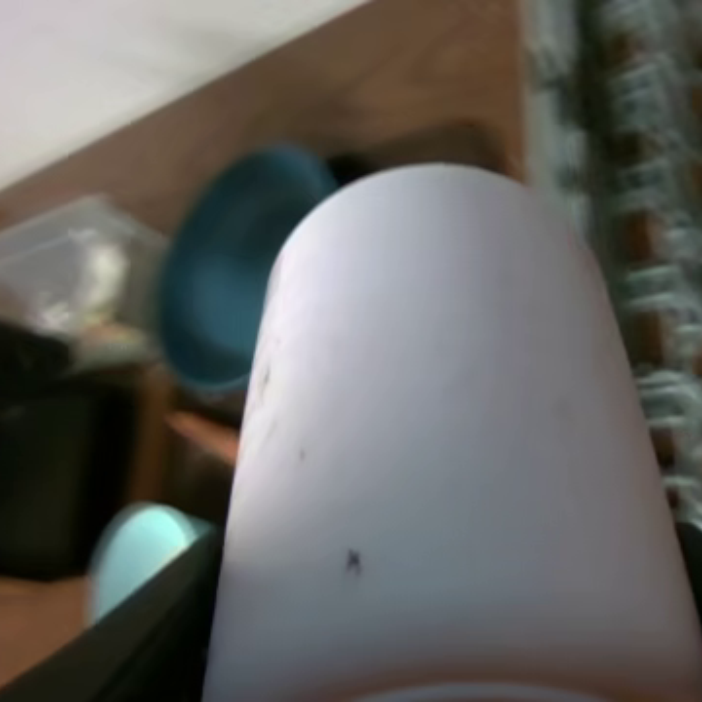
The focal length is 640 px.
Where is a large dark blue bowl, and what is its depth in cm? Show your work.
Pixel: (272, 188)
Edges: (179, 376), (286, 147)
Apparent size = sqrt((286 - 179)**2 + (376 - 147)**2) = 253 px
Real size ~ 20.0 cm
Depth = focal length * real size / apparent size = 640 * 20.0 / 253 = 50.6 cm
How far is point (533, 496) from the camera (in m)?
0.072
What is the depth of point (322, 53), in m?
0.591
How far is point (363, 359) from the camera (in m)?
0.085
